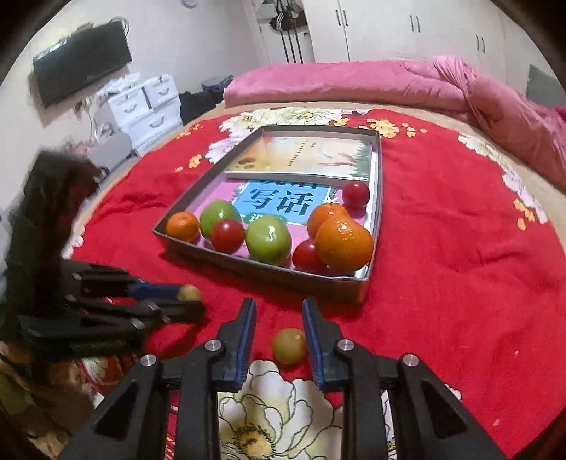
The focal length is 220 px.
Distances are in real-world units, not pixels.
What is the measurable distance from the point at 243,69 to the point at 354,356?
129.20 inches

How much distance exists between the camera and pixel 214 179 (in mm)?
298

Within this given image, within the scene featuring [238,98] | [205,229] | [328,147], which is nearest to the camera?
[205,229]

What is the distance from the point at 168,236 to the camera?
0.659 ft

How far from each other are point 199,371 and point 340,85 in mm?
767

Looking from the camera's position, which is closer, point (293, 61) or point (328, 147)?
point (328, 147)

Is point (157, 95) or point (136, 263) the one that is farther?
point (157, 95)

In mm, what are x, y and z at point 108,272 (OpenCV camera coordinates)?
(-147, 22, 142)

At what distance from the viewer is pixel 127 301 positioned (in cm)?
18.6

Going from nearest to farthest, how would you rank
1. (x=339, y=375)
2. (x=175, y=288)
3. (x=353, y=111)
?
(x=339, y=375), (x=175, y=288), (x=353, y=111)

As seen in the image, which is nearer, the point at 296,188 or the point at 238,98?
the point at 296,188

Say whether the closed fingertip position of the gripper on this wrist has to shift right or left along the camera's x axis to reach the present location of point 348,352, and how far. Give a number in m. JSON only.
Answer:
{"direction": "right", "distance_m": 0.023}

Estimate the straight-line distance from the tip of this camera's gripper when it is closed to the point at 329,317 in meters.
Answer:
0.05

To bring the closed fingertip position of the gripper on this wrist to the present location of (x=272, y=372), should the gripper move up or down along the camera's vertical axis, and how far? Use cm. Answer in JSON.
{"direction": "down", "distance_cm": 5.3}

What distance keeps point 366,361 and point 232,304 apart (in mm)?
135

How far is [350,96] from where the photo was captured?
0.54 metres

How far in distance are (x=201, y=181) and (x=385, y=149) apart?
0.29 metres

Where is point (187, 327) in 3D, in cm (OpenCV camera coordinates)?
(-8.2, 7.0, 17.0)

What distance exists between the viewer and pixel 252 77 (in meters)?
0.68

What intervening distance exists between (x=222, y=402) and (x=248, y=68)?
11.160ft

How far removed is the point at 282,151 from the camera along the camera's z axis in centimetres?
32.6

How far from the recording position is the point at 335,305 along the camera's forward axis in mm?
161

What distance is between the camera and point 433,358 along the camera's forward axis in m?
0.11

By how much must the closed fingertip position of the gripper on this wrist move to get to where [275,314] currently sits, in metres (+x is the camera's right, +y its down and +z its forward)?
(-0.005, 0.017, 0.038)

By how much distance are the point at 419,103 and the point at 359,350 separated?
0.77 meters

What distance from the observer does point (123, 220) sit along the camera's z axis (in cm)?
30.4

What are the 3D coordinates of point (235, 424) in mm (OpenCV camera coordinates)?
(-32, 123, 112)
